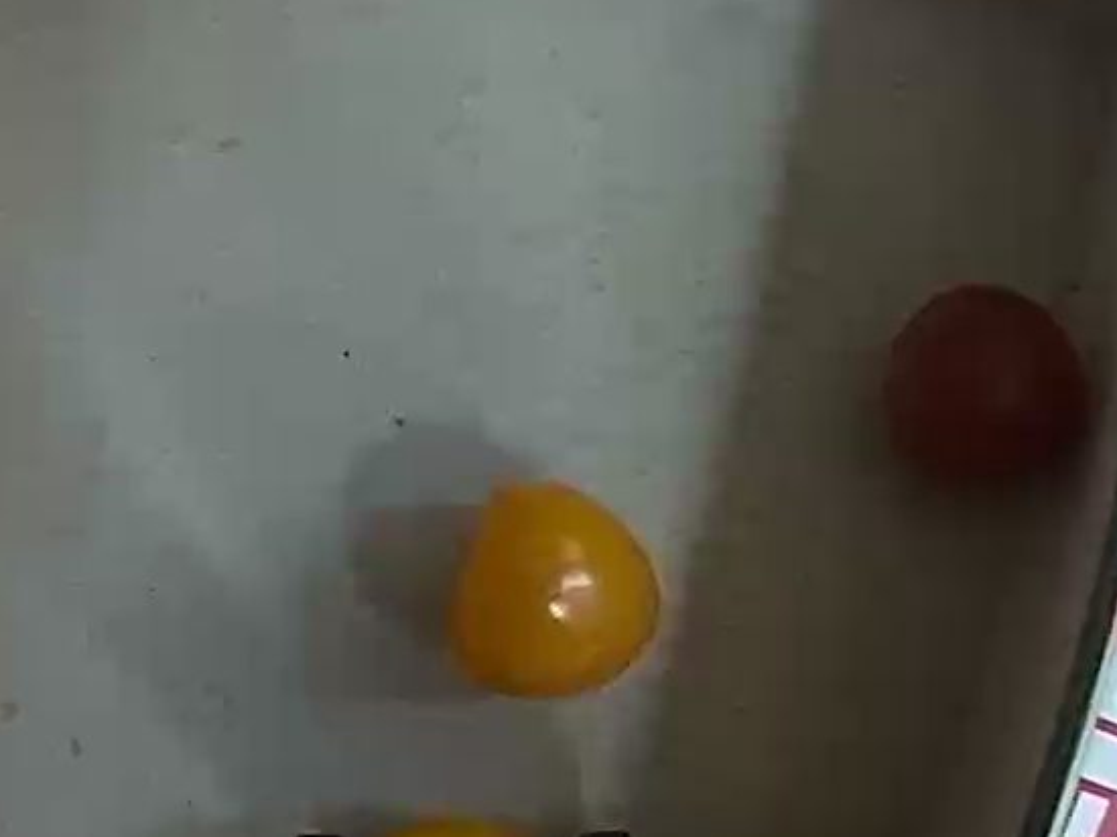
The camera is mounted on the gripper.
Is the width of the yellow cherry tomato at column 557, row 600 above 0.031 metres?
no
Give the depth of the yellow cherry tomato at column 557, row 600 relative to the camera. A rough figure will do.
About 12 centimetres.
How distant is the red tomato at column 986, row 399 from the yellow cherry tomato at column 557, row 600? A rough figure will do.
Looks like 4 centimetres.
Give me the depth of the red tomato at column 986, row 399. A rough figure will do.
Roughly 11 centimetres.
